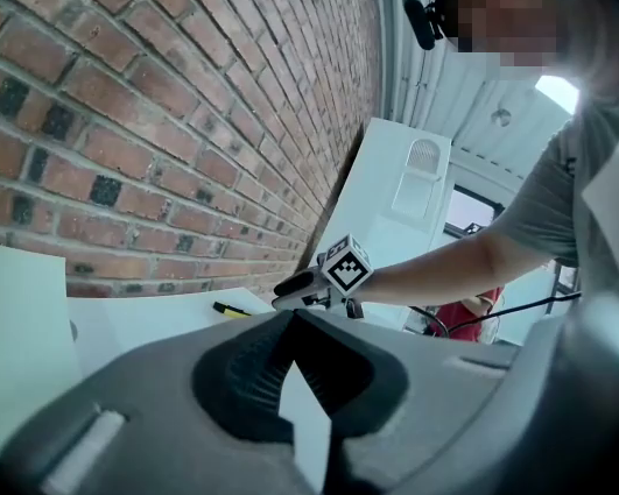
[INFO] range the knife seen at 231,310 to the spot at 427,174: 45.6 inches.
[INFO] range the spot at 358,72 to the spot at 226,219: 39.4 inches.
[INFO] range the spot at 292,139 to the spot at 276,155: 3.3 inches.
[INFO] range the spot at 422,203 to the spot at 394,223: 8.1 inches.
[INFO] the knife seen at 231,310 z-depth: 14.6 inches.
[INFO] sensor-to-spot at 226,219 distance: 15.8 inches.
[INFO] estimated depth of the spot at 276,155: 18.0 inches.
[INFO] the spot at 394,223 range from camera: 36.2 inches.
